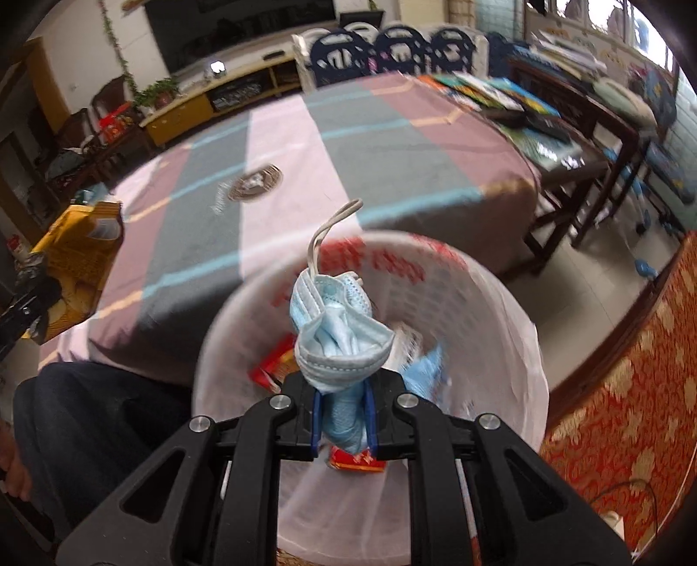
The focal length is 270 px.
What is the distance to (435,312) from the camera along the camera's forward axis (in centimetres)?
27.4

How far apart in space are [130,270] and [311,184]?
0.294 metres

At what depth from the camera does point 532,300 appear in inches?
26.02

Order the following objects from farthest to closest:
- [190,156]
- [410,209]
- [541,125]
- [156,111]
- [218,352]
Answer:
[156,111]
[190,156]
[541,125]
[410,209]
[218,352]

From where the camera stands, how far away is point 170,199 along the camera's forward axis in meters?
0.381

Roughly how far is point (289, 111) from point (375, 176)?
35.1 centimetres

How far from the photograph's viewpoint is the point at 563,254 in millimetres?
725

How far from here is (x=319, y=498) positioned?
0.188 m

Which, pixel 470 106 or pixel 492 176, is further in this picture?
pixel 470 106

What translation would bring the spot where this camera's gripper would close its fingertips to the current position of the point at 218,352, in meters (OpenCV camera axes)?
(-0.110, 0.023, 0.077)

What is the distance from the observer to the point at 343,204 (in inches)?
11.50

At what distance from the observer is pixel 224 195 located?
0.346 meters

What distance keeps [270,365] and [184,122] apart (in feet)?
8.025

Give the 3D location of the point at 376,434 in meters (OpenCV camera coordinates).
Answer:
(0.009, 0.043, 0.066)

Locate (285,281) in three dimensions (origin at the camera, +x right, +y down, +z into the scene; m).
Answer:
(-0.057, -0.001, 0.250)

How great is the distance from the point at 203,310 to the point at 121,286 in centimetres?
17.4

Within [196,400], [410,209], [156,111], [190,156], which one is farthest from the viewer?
[156,111]

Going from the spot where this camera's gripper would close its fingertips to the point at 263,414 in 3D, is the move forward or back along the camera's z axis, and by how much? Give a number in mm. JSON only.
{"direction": "back", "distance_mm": 60}

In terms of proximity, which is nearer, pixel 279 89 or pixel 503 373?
pixel 503 373

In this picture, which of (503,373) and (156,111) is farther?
(156,111)

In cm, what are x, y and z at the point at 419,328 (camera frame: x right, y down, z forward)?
(8.7, 5.4, 30.4)

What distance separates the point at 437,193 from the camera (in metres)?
0.283

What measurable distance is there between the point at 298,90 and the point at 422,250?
96.27 inches

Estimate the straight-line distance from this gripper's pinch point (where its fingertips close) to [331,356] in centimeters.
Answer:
4.8

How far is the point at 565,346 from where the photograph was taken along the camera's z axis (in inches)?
22.23

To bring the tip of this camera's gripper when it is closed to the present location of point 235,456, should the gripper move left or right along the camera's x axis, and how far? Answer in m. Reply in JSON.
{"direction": "left", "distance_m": 0.028}

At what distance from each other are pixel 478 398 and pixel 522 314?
0.111m
